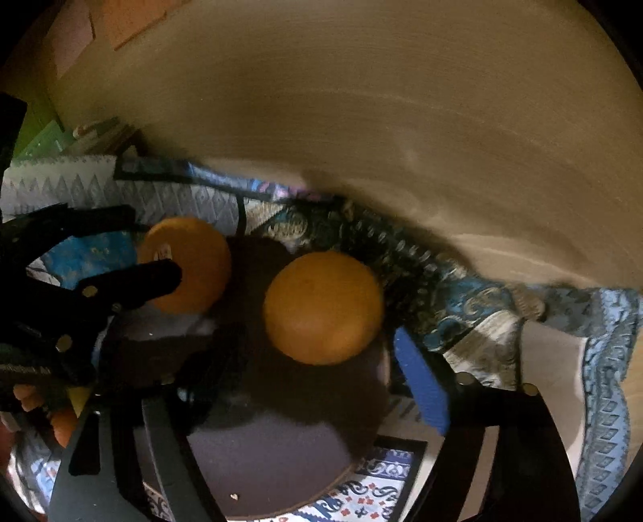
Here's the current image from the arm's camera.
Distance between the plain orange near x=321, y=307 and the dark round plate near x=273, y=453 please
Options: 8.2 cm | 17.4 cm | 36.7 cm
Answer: 8.2 cm
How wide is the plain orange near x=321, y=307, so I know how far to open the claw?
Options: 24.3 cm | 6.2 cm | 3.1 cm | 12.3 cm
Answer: 6.2 cm
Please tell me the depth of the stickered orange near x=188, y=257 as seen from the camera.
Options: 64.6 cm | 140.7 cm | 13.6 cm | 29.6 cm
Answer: 13.6 cm
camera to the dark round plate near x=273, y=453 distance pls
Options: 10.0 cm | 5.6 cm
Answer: 10.0 cm
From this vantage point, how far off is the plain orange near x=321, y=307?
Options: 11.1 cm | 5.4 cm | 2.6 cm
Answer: 11.1 cm
